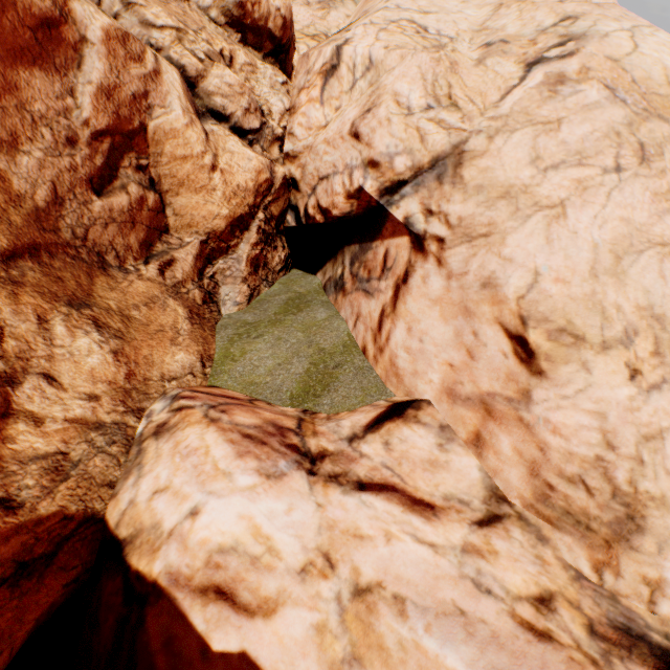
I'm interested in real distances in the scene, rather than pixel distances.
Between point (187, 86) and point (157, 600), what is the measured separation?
12.3m

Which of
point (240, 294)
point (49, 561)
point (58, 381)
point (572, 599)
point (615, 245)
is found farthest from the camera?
point (240, 294)

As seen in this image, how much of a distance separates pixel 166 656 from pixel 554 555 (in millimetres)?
6458

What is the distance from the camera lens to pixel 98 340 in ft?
22.8

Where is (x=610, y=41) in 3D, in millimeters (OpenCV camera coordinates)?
(7109, -7567, 8633)

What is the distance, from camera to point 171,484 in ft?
20.1

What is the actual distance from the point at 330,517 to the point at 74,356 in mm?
5810

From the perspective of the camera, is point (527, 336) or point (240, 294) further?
point (240, 294)

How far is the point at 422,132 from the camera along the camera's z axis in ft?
29.0

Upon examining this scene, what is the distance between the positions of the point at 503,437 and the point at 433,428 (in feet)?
4.98

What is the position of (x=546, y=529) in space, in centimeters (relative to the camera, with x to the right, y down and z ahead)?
(396, 362, 625)

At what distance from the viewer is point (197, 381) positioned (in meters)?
9.84

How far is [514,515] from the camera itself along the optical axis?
21.8ft

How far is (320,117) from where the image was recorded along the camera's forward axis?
11.6 m

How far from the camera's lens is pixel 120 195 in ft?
27.0

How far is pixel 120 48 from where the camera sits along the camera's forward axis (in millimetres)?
7129

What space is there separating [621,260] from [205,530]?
9182 mm

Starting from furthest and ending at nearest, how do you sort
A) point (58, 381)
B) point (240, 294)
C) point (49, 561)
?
point (240, 294) > point (58, 381) > point (49, 561)

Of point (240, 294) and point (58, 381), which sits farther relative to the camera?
point (240, 294)

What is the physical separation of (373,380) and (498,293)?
4254mm

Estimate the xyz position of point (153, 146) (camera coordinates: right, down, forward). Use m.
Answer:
(-4.60, -4.79, 8.48)

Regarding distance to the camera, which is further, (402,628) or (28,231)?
(28,231)

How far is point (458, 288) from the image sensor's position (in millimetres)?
8062
